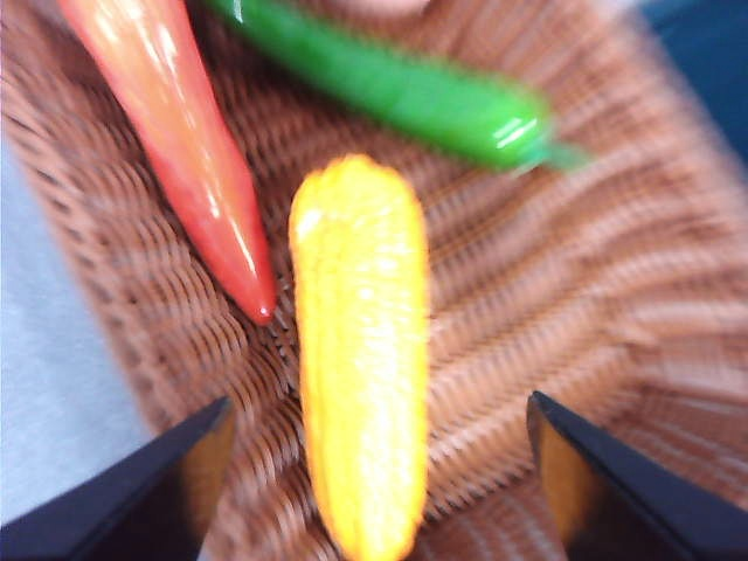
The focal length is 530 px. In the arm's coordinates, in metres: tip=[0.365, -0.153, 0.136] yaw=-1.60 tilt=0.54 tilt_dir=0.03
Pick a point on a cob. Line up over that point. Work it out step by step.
Cob: pixel (374, 468)
Spot straight below the gripper: (392, 399)
Error right in the image: about -0.006 m
Error up in the image: about -0.021 m
Image right, in the arm's axes = (cos(yaw), sin(yaw)) = (cos(-1.60), sin(-1.60)) = (-0.029, -1.000)
Image up, in the arm's axes = (-sin(yaw), cos(yaw)) = (1.000, -0.029)
Move = error right * image right + error up * image up = -0.006 * (-0.029, -1.000) + (-0.021) * (1.000, -0.029) = (-0.021, 0.007) m
Goal = tip + move = (0.365, -0.153) + (-0.021, 0.007) = (0.344, -0.146) m
Length of the move = sqrt((-0.021)^2 + 0.007^2) = 0.022 m
Lined up before the move (within 0.02 m)? 0.022 >= 0.02, so no
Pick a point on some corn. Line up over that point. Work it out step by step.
Corn: pixel (359, 352)
Spot straight below the gripper: (392, 399)
Error right in the image: about -0.010 m
Error up in the image: about 0.016 m
Image right, in the arm's axes = (cos(yaw), sin(yaw)) = (cos(-1.60), sin(-1.60)) = (-0.029, -1.000)
Image up, in the arm's axes = (-sin(yaw), cos(yaw)) = (1.000, -0.029)
Move = error right * image right + error up * image up = -0.010 * (-0.029, -1.000) + 0.016 * (1.000, -0.029) = (0.016, 0.010) m
Goal = tip + move = (0.365, -0.153) + (0.016, 0.010) = (0.381, -0.143) m
Length of the move = sqrt(0.016^2 + 0.010^2) = 0.019 m
Lined up before the move (within 0.02 m)? 0.019 < 0.02, so yes
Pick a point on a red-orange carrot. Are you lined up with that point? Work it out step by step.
Red-orange carrot: pixel (175, 142)
Spot straight below the gripper: (392, 399)
Error right in the image: about -0.078 m
Error up in the image: about 0.092 m
Image right, in the arm's axes = (cos(yaw), sin(yaw)) = (cos(-1.60), sin(-1.60)) = (-0.029, -1.000)
Image up, in the arm's axes = (-sin(yaw), cos(yaw)) = (1.000, -0.029)
Move = error right * image right + error up * image up = -0.078 * (-0.029, -1.000) + 0.092 * (1.000, -0.029) = (0.094, 0.075) m
Goal = tip + move = (0.365, -0.153) + (0.094, 0.075) = (0.459, -0.078) m
Length of the move = sqrt(0.094^2 + 0.075^2) = 0.120 m
Lined up (within 0.02 m)? 0.120 >= 0.02, so no
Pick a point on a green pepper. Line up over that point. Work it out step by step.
Green pepper: pixel (410, 92)
Spot straight below the gripper: (392, 399)
Error right in the image: about 0.008 m
Error up in the image: about 0.117 m
Image right, in the arm's axes = (cos(yaw), sin(yaw)) = (cos(-1.60), sin(-1.60)) = (-0.029, -1.000)
Image up, in the arm's axes = (-sin(yaw), cos(yaw)) = (1.000, -0.029)
Move = error right * image right + error up * image up = 0.008 * (-0.029, -1.000) + 0.117 * (1.000, -0.029) = (0.117, -0.011) m
Goal = tip + move = (0.365, -0.153) + (0.117, -0.011) = (0.482, -0.164) m
Length of the move = sqrt(0.117^2 + (-0.011)^2) = 0.118 m
Lined up before the move (within 0.02 m)? 0.118 >= 0.02, so no
